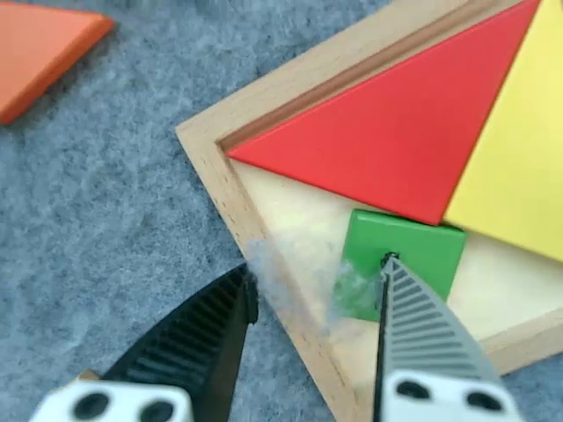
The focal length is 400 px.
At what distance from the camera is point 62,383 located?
15.1 cm

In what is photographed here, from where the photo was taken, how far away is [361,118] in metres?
0.114

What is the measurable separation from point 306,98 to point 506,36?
5.5cm

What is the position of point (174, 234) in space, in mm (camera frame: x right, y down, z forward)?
(-36, 7, 135)

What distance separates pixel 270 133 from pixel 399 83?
0.039 meters

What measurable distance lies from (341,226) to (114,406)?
0.082 m

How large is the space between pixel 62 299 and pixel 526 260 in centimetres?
15.9

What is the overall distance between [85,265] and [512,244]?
0.457 feet

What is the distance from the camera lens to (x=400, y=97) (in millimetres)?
112

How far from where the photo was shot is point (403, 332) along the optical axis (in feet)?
0.299

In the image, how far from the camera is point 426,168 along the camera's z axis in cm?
11.6

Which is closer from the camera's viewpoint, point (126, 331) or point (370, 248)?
point (370, 248)

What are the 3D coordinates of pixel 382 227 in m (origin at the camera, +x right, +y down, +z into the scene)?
(0.031, 0.005, 0.121)

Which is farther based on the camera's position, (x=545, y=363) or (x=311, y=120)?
(x=545, y=363)

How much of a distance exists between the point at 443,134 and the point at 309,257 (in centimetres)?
5.5

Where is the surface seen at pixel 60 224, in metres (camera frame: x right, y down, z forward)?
(-0.075, 0.004, 0.136)

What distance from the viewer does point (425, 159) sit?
0.115m

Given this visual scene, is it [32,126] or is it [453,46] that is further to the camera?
[32,126]

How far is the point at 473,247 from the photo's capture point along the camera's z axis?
0.424ft

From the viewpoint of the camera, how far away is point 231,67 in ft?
0.398

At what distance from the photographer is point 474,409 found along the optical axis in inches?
2.75
